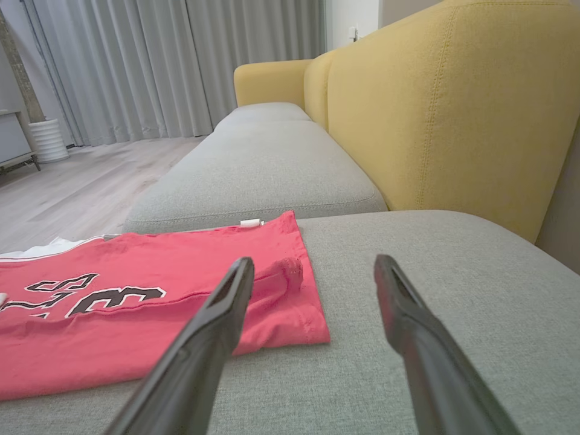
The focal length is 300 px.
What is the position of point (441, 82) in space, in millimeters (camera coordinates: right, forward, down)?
(246, 478, -218)

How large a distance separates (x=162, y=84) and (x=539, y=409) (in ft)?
12.732

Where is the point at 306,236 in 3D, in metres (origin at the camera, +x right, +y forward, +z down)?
(0.021, 0.378, 0.025)

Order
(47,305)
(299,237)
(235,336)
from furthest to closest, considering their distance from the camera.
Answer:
(299,237), (47,305), (235,336)

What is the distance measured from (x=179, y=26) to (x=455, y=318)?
377.0 centimetres

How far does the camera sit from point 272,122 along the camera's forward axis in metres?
1.441

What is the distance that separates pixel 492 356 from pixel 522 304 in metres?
0.079

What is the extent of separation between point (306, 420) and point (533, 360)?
0.546 ft

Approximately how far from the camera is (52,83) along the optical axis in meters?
3.258

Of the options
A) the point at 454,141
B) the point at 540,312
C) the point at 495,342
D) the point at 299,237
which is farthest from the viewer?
the point at 454,141

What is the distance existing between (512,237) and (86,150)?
3.870m

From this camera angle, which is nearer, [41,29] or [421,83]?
[421,83]

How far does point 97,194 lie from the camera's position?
6.126ft

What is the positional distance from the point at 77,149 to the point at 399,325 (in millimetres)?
4128

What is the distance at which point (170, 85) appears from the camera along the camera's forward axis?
337.9cm

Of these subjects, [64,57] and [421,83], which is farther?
[64,57]

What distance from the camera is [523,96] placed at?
46.7cm

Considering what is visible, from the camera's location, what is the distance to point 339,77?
117.8cm

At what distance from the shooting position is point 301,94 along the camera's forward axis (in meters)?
2.602

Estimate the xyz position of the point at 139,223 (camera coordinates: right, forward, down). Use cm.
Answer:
(-28.9, 59.3, 1.2)

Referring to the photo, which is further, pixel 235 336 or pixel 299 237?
pixel 299 237

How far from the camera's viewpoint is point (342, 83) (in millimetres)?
1105

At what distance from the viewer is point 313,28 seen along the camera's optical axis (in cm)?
323.6
